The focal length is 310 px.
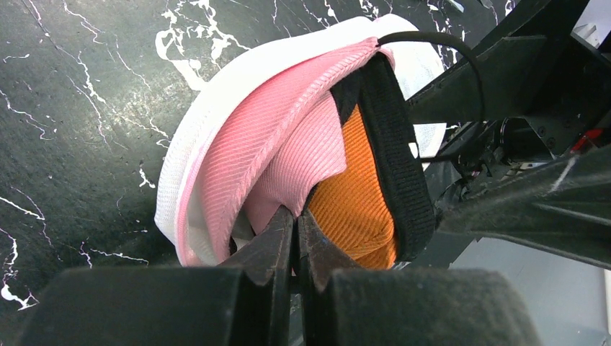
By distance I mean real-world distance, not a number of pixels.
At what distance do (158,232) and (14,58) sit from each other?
5.36 inches

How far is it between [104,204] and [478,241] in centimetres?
40.0

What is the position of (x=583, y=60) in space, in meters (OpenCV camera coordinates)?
(0.139, -0.057, 0.151)

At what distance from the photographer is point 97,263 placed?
20.6 centimetres

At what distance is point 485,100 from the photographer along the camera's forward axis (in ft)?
0.585

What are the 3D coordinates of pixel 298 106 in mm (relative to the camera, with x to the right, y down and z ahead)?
(0, -27, 122)

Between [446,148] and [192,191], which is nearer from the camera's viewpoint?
[192,191]

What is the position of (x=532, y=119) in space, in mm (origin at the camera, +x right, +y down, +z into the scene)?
(139, -34, 184)

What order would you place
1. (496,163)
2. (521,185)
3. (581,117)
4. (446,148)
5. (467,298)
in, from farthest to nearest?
(496,163) > (446,148) > (581,117) > (521,185) > (467,298)

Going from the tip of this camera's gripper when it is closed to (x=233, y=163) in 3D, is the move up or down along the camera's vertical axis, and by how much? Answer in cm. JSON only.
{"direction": "up", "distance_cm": 2.3}

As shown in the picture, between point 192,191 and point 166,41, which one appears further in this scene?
point 166,41

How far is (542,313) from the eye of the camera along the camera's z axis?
461 mm

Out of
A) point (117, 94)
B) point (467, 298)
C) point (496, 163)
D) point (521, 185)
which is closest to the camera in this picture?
point (467, 298)

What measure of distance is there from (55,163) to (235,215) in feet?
0.478

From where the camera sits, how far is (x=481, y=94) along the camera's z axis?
0.571ft

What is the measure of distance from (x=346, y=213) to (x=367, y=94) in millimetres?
56

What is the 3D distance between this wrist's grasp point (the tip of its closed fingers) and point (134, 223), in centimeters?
13.1

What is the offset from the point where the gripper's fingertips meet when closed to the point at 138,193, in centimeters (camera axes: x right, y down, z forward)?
(-11.0, -0.5, 6.7)

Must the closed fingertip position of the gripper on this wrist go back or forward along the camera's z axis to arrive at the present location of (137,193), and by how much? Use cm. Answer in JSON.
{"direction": "forward", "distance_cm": 6.6}

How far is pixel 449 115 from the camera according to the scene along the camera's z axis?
0.185 m

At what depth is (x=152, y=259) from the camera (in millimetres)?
221

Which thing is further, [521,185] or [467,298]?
[521,185]

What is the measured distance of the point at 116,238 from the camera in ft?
0.691

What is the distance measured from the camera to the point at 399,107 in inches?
5.82

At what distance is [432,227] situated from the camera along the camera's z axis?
13.9 cm

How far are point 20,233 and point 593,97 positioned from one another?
322mm

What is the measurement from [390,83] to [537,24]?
0.257 ft
